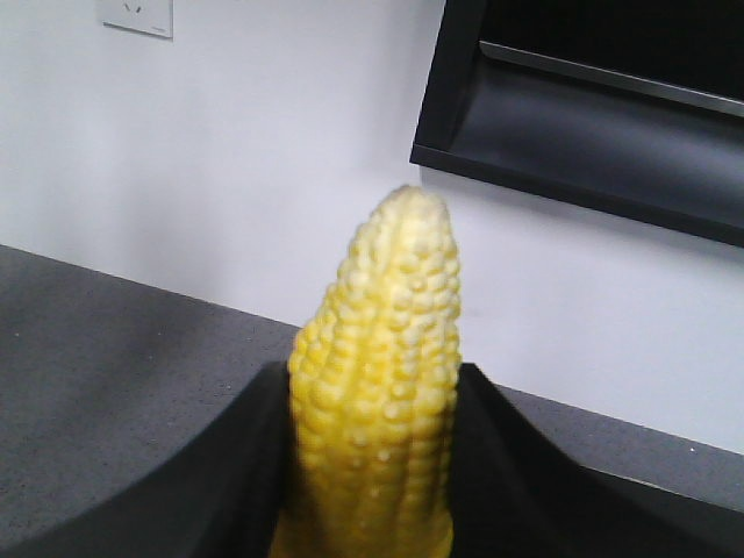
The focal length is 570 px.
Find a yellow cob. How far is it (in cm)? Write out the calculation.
Position in the image: (376, 359)
Edge pixels: (290, 369), (457, 377)
Size in pixels = sqrt((457 - 290)**2 + (377 - 369)**2) = 167 px
Real size ~ 3.2 cm
Depth = focal length * real size / size in pixels = 570 * 3.2 / 167 = 10.9 cm
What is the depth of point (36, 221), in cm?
81.9
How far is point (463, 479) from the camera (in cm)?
10.0
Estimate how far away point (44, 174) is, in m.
0.78
